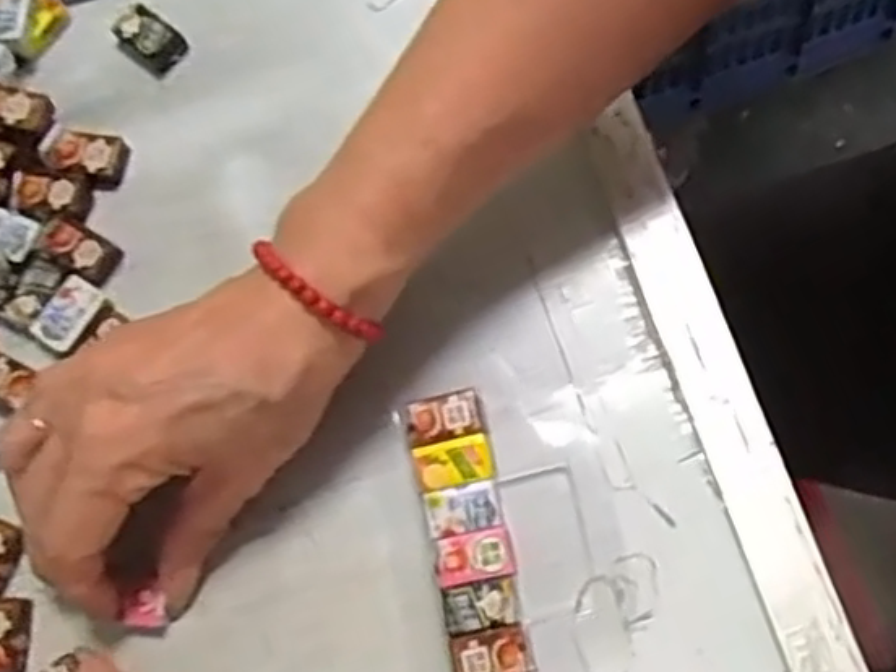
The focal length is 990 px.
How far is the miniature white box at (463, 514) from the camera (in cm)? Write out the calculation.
Edge pixels: (426, 517), (500, 502)
Real size ≈ 2.6 cm
Apparent size = sqrt((500 - 426)^2 + (517 - 502)^2) = 76 px
Depth = focal length * real size / apparent size = 990 * 2.6 / 76 = 33.9 cm
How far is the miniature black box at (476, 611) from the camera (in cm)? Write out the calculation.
Edge pixels: (442, 614), (520, 599)
Real size ≈ 2.7 cm
Apparent size = sqrt((520 - 442)^2 + (614 - 599)^2) = 79 px
Depth = focal length * real size / apparent size = 990 * 2.7 / 79 = 33.8 cm
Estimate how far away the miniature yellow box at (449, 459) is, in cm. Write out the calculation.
Edge pixels: (415, 472), (493, 454)
Real size ≈ 2.8 cm
Apparent size = sqrt((493 - 415)^2 + (472 - 454)^2) = 80 px
Depth = focal length * real size / apparent size = 990 * 2.8 / 80 = 34.6 cm
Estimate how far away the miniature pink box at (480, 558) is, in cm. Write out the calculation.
Edge pixels: (434, 566), (512, 550)
Real size ≈ 2.7 cm
Apparent size = sqrt((512 - 434)^2 + (566 - 550)^2) = 80 px
Depth = focal length * real size / apparent size = 990 * 2.7 / 80 = 33.4 cm
